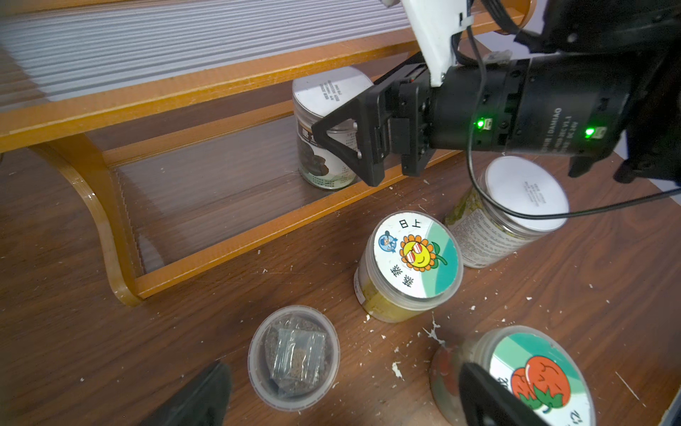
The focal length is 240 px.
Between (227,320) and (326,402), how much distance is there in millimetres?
124

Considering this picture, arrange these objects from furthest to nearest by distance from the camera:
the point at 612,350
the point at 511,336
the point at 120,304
1. the point at 612,350
2. the point at 120,304
3. the point at 511,336

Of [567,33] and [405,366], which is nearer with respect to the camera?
[567,33]

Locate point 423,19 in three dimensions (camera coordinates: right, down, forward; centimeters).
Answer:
(5.3, -12.6, 15.2)

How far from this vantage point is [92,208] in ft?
0.733

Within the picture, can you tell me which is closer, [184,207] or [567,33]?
[567,33]

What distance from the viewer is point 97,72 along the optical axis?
0.152 meters

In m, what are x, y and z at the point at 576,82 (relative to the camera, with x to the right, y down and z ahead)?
(0.130, -0.077, 0.131)

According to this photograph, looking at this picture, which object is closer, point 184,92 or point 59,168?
point 184,92

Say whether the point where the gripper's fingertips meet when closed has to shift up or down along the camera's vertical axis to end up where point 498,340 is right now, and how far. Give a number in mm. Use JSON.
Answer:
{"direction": "down", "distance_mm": 28}

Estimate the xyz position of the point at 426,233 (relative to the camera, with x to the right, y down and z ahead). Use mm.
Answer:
(78, 3, 217)

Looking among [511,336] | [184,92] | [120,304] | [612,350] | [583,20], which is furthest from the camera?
[612,350]

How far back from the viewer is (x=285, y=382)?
0.174 m

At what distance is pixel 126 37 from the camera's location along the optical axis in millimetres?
172

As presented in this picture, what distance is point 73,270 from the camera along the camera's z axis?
24.7 centimetres

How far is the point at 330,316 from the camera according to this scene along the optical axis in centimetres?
26.0

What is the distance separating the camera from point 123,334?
0.749 feet

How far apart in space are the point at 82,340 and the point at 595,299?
1.904 feet

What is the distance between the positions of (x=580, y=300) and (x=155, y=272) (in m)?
0.497

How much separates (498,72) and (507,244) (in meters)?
0.158

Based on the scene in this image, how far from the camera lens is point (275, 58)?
181mm

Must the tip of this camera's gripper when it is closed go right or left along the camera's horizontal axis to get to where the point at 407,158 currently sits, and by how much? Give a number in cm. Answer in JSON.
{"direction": "right", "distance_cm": 5.2}

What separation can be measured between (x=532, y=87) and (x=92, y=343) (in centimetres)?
39.8

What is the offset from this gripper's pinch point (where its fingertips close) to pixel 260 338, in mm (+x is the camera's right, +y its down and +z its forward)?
(-61, 26, 86)

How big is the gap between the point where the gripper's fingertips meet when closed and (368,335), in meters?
0.173

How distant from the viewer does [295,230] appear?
0.299m

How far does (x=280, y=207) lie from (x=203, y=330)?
0.490ft
